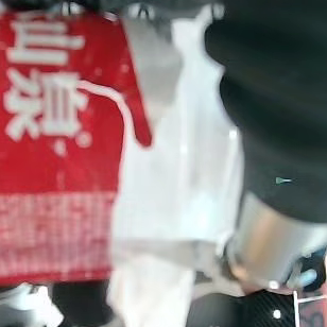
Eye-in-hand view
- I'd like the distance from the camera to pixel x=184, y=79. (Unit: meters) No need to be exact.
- 0.07 m
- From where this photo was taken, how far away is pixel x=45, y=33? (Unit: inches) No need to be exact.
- 3 in
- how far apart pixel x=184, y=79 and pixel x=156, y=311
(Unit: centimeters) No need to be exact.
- 6 cm
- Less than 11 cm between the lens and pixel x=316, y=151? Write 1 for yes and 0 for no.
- 1
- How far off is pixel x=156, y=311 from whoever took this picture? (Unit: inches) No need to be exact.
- 4 in
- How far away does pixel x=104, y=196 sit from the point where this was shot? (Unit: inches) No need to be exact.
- 3 in
